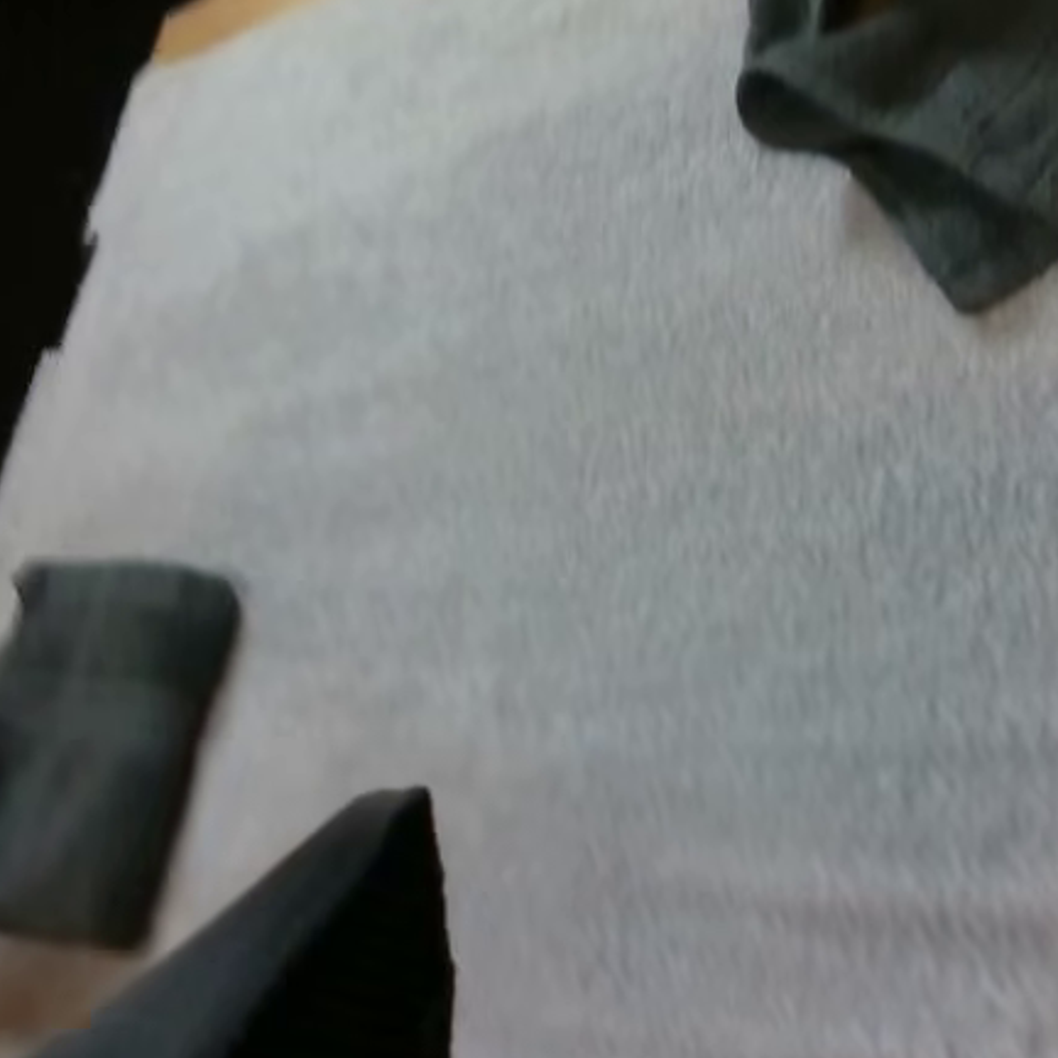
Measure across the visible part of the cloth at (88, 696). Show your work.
Actual size ≈ 14.9 cm
Opposite edges: (19, 935), (127, 563)
Size in pixels = sqrt((127 - 19)^2 + (935 - 563)^2) = 387 px
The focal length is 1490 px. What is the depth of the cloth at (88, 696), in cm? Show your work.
Depth = focal length * actual size / size in pixels = 1490 * 14.9 / 387 = 57.4 cm
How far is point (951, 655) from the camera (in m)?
0.39
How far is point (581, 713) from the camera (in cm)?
46.4
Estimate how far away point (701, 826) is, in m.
0.42
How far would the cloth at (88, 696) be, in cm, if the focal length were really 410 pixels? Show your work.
Depth = focal length * actual size / size in pixels = 410 * 14.9 / 387 = 15.8 cm
